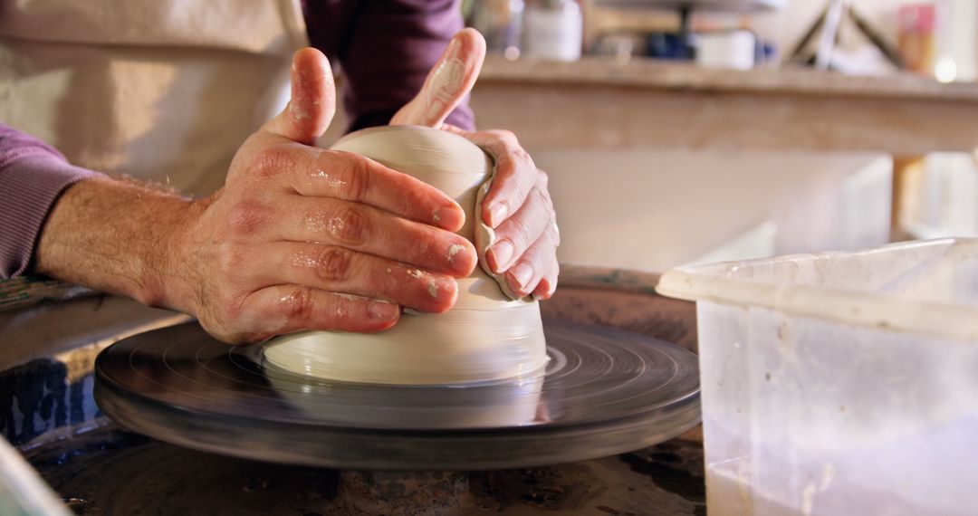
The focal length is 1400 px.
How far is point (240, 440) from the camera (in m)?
0.640
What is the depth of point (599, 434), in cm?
65.8
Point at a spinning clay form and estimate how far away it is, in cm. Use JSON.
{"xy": [417, 335], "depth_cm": 70.9}
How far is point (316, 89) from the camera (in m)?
0.705
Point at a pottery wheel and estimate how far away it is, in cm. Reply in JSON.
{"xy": [403, 417], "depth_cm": 64.9}
